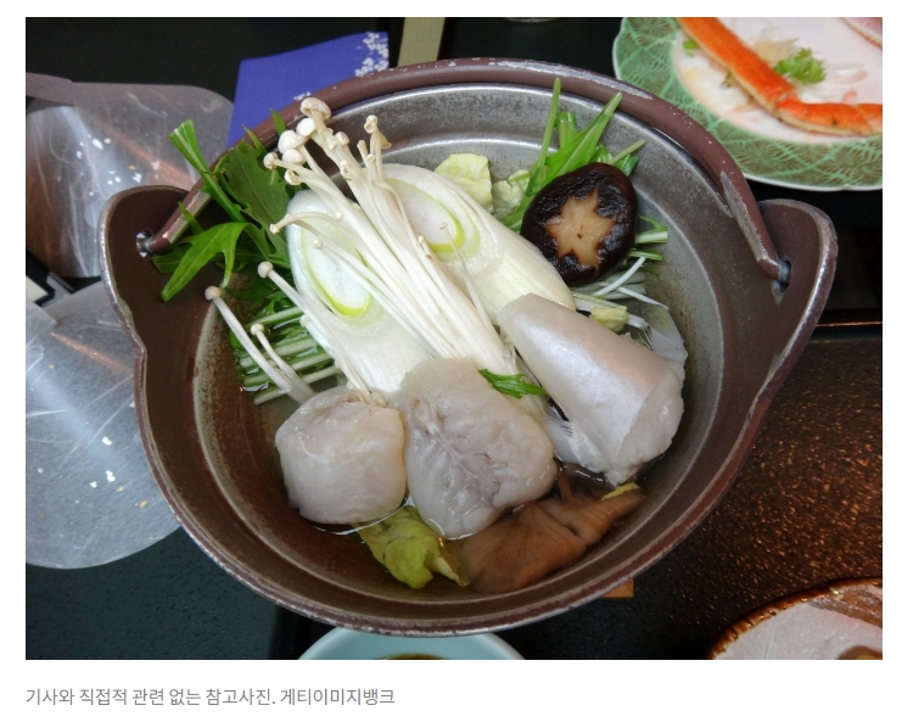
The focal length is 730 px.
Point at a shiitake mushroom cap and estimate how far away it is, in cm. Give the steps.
Position in the image: (583, 222)
Edges: (554, 266), (617, 169)
Span in the image = √((617 - 554)² + (266 - 169)²) = 116 px
Real span ≈ 3.2 cm
Distance from the camera = focal length · real span / span in the image = 730 · 3.2 / 116 = 20.1 cm
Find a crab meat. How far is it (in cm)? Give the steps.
Position in the image: (778, 85)
Edges: (678, 20), (875, 134)
Span in the image = √((875 - 678)² + (134 - 20)²) = 228 px
Real span ≈ 8.8 cm
Distance from the camera = focal length · real span / span in the image = 730 · 8.8 / 228 = 28.2 cm
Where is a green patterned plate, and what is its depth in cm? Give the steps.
Position in the image: (740, 141)
Edges: (616, 42), (879, 188)
Span in the image = √((879 - 616)² + (188 - 42)²) = 301 px
Real span ≈ 11.3 cm
Distance from the camera = focal length · real span / span in the image = 730 · 11.3 / 301 = 27.4 cm
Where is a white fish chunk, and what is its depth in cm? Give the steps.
Position in the image: (598, 387)
Edges: (517, 300), (659, 453)
Span in the image = √((659 - 517)² + (453 - 300)²) = 209 px
Real span ≈ 5.3 cm
Distance from the camera = focal length · real span / span in the image = 730 · 5.3 / 209 = 18.5 cm
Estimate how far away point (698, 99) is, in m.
0.289
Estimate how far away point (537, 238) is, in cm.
21.0
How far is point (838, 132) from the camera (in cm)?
27.1
